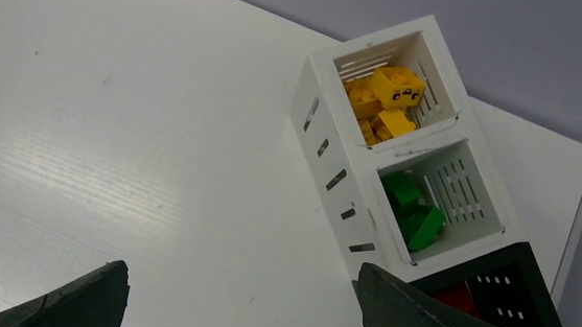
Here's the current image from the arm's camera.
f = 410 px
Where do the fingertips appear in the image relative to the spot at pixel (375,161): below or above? The fingertips appear below the spot at pixel (375,161) in the image.
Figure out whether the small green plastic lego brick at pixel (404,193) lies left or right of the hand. Should be right.
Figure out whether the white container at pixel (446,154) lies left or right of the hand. Should be right.
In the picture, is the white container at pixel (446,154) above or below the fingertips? The white container at pixel (446,154) appears above the fingertips in the picture.
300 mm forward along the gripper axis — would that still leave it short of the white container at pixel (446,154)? nope
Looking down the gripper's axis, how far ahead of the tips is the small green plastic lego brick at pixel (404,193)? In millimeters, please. Roughly 175 mm ahead of the tips.
